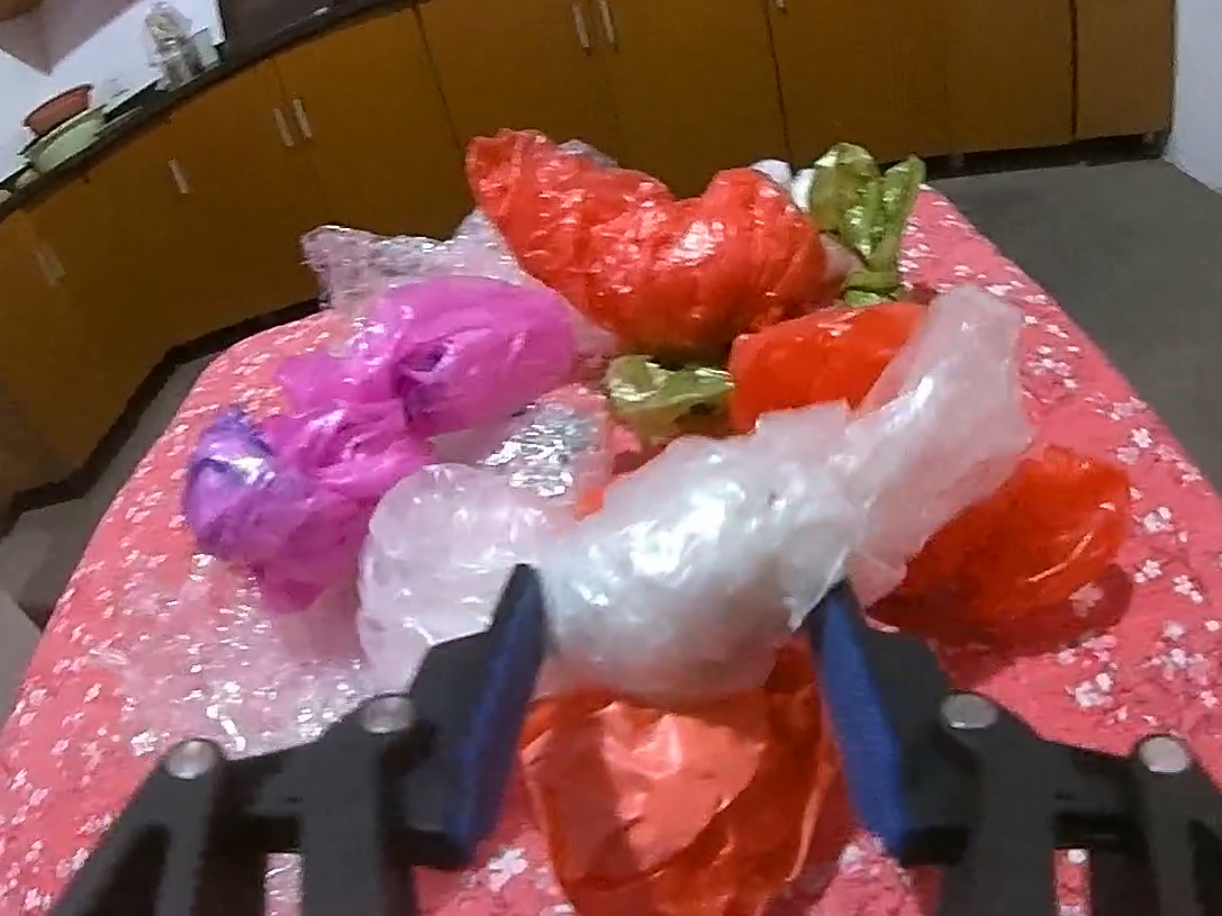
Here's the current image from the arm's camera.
Input: Find the depth of the red bag at pixel [668, 271]. [cm]
Output: 25.8 centimeters.
Input: Give an estimate of the distance between the red bag at pixel [668, 271] and the purple bag at pixel [280, 499]. [cm]
Output: Looks like 16.2 centimeters.
Input: Before I do anything, I need to know how wide the red bag at pixel [668, 271] is. [cm]
Output: roughly 7.1 centimeters
Input: how long is the thing, the red bag at pixel [668, 271]
[cm]
Output: Around 13.9 centimeters long.
Input: Estimate how far from the lens the purple bag at pixel [280, 499] is. [cm]
Output: The purple bag at pixel [280, 499] sits about 15.0 centimeters away.
